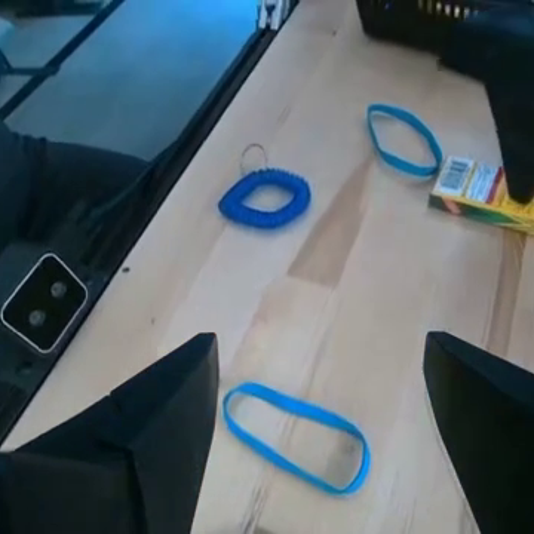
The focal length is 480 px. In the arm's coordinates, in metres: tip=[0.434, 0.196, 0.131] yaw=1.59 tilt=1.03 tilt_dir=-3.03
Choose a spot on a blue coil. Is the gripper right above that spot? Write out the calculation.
Blue coil: pixel (264, 196)
Spot straight below the gripper: (355, 490)
Error right in the picture ≈ -0.044 m
Error up in the picture ≈ 0.180 m
Picture right, in the arm's axes = (cos(yaw), sin(yaw)) = (cos(1.59), sin(1.59)) = (-0.019, 1.000)
Picture up, in the arm's axes = (-sin(yaw), cos(yaw)) = (-1.000, -0.019)
Move = error right · picture right + error up · picture up = -0.044 · (-0.019, 1.000) + 0.180 · (-1.000, -0.019) = (-0.179, -0.047) m
New position = tip + move = (0.434, 0.196) + (-0.179, -0.047) = (0.255, 0.149) m
Length of the move = √((-0.179)² + (-0.047)²) = 0.185 m
Lined up (within 0.02 m)? 0.185 ≥ 0.02, so no
